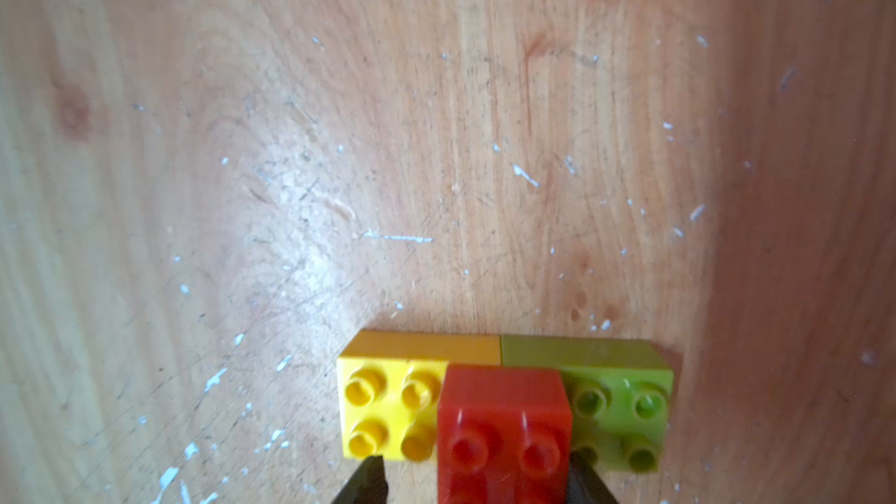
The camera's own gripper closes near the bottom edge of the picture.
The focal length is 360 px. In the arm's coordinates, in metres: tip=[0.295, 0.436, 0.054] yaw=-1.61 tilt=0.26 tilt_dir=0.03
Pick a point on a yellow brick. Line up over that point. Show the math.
Yellow brick: pixel (389, 413)
Going straight down, the gripper lands at: (477, 476)
Gap right in the picture ≈ -0.026 m
Gap up in the picture ≈ 0.008 m
Picture right, in the arm's axes = (cos(yaw), sin(yaw)) = (cos(-1.61), sin(-1.61)) = (-0.039, -0.999)
Picture up, in the arm's axes = (-sin(yaw), cos(yaw)) = (0.999, -0.039)
Move = gap right × picture right + gap up × picture up = -0.026 × (-0.039, -0.999) + 0.008 × (0.999, -0.039) = (0.009, 0.026) m
Goal = tip + move = (0.295, 0.436) + (0.009, 0.026) = (0.304, 0.462) m
Distance to move = √(0.009² + 0.026²) = 0.028 m
Lined up to begin with (within 0.02 m)? 0.028 ≥ 0.02, so no
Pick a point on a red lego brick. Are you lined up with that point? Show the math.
Red lego brick: pixel (502, 480)
Going straight down, the gripper lands at: (477, 476)
Gap right in the picture ≈ 0.006 m
Gap up in the picture ≈ 0.003 m
Picture right, in the arm's axes = (cos(yaw), sin(yaw)) = (cos(-1.61), sin(-1.61)) = (-0.039, -0.999)
Picture up, in the arm's axes = (-sin(yaw), cos(yaw)) = (0.999, -0.039)
Move = gap right × picture right + gap up × picture up = 0.006 × (-0.039, -0.999) + 0.003 × (0.999, -0.039) = (0.003, -0.006) m
Goal = tip + move = (0.295, 0.436) + (0.003, -0.006) = (0.298, 0.430) m
Distance to move = √(0.003² + (-0.006)²) = 0.007 m
Lined up (within 0.02 m)? 0.007 < 0.02, so yes
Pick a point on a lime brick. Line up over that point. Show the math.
Lime brick: pixel (621, 413)
Going straight down, the gripper lands at: (477, 476)
Gap right in the picture ≈ 0.042 m
Gap up in the picture ≈ 0.010 m
Picture right, in the arm's axes = (cos(yaw), sin(yaw)) = (cos(-1.61), sin(-1.61)) = (-0.039, -0.999)
Picture up, in the arm's axes = (-sin(yaw), cos(yaw)) = (0.999, -0.039)
Move = gap right × picture right + gap up × picture up = 0.042 × (-0.039, -0.999) + 0.010 × (0.999, -0.039) = (0.008, -0.042) m
Goal = tip + move = (0.295, 0.436) + (0.008, -0.042) = (0.303, 0.394) m
Distance to move = √(0.008² + (-0.042)²) = 0.043 m
Lined up to begin with (within 0.02 m)? 0.043 ≥ 0.02, so no
